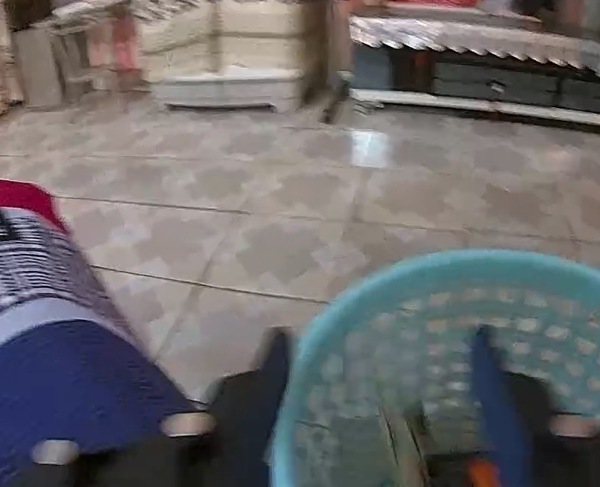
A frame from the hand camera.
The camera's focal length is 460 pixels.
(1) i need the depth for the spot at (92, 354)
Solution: approx. 24.4 centimeters
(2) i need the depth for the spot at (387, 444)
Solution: approx. 34.3 centimeters
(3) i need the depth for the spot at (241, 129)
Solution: approx. 177.6 centimeters
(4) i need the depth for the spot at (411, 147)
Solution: approx. 155.6 centimeters
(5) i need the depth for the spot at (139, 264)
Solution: approx. 112.4 centimeters
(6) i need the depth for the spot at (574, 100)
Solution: approx. 156.6 centimeters
